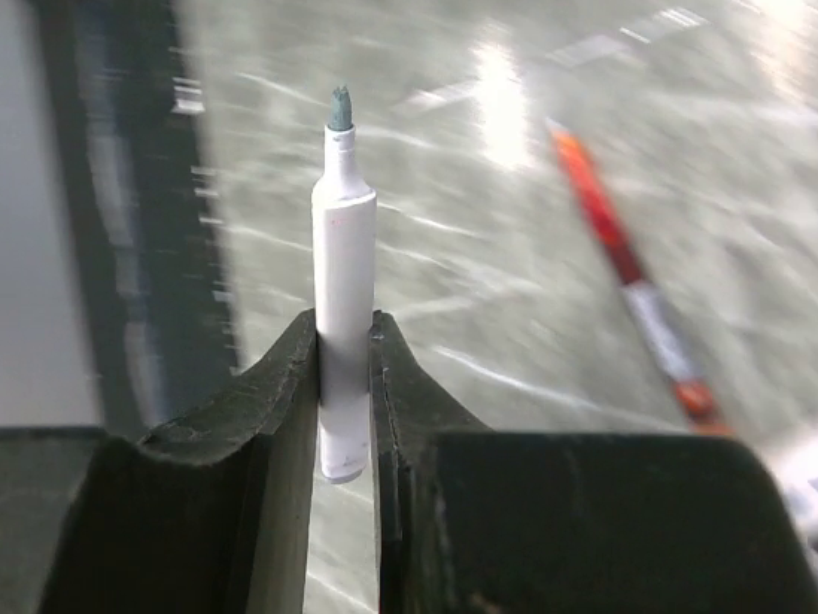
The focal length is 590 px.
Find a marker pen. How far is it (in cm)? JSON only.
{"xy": [333, 257], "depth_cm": 11.5}
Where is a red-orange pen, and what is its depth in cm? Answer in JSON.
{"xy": [644, 300], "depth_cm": 19.3}
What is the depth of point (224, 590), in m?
0.062
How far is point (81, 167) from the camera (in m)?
0.333
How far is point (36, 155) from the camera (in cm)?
35.3
